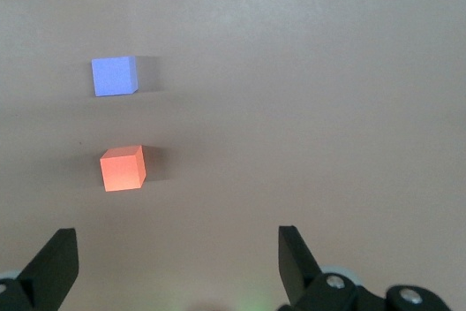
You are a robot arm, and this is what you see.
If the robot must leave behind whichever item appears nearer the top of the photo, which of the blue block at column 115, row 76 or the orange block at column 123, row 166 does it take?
The orange block.

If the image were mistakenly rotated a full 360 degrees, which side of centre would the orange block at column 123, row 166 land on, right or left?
Left.

